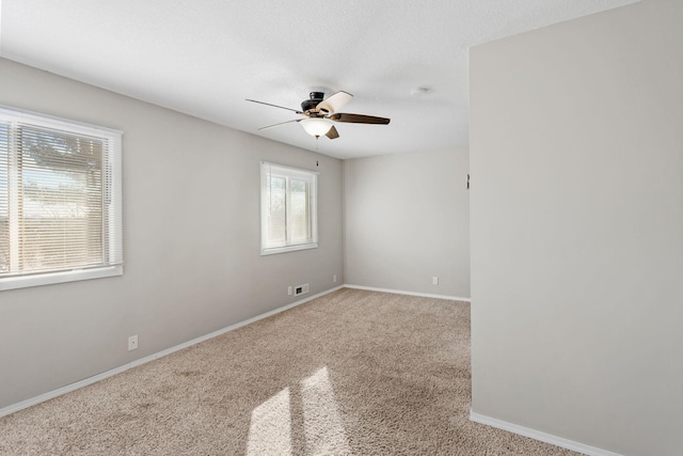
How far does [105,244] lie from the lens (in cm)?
268

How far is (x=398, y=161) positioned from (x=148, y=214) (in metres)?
3.94

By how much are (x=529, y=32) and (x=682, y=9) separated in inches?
25.6

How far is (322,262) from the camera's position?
5500 mm

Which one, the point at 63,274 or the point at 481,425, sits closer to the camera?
the point at 481,425

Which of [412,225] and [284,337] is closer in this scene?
[284,337]

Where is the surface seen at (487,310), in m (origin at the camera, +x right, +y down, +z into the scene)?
(0.95, 0.54, 2.02)

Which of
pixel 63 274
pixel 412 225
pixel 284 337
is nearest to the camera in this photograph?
pixel 63 274

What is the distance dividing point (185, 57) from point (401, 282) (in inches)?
179

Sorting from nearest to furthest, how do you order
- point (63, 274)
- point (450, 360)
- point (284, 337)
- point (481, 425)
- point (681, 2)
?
point (681, 2), point (481, 425), point (63, 274), point (450, 360), point (284, 337)

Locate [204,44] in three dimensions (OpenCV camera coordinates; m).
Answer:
(-0.89, -1.19, 2.02)

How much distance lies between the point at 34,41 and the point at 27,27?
0.53 ft

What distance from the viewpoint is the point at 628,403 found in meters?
1.67

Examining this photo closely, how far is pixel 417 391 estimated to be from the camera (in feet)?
7.96

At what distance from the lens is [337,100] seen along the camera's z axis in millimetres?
2406

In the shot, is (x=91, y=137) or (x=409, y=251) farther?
(x=409, y=251)

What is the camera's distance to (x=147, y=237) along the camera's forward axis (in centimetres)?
299

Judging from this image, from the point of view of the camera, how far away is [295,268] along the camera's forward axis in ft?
16.0

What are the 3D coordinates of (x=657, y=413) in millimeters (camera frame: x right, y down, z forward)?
(1641, 963, 1609)

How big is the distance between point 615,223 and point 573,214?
191 millimetres

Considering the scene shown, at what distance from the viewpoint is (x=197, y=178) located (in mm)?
3441

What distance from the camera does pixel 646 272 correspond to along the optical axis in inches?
63.9

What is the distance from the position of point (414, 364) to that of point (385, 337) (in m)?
0.68
